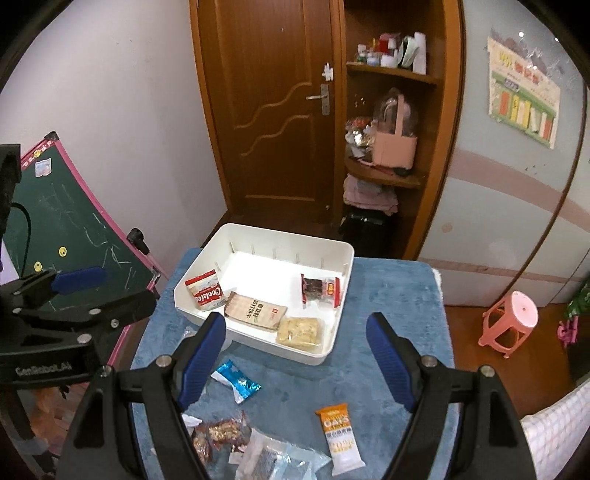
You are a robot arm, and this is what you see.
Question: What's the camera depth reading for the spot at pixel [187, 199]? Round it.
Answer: Roughly 128 cm.

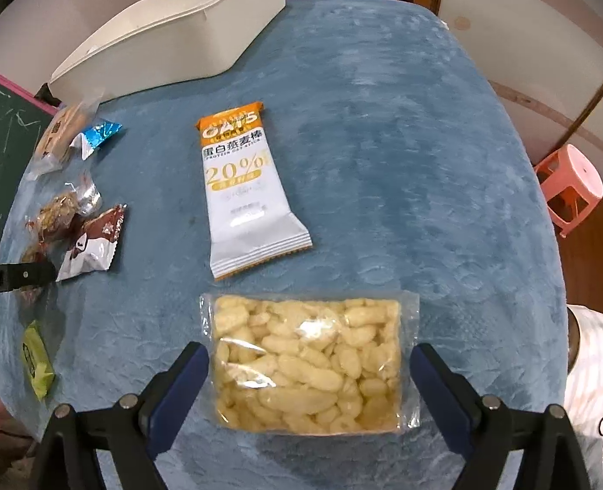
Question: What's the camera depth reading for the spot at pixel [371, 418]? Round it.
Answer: Roughly 9 cm.

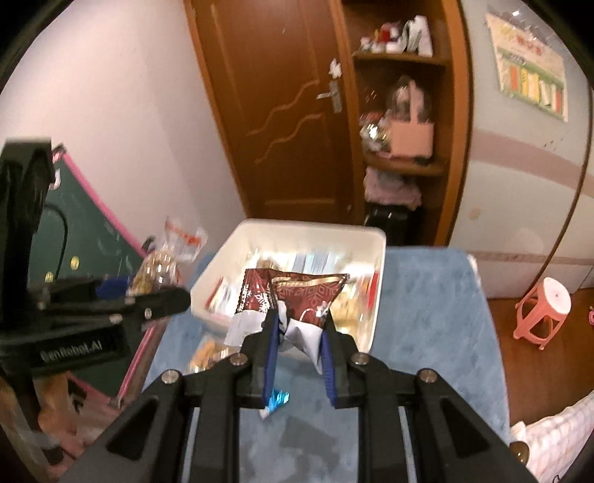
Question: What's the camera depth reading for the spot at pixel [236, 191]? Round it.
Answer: Roughly 163 cm.

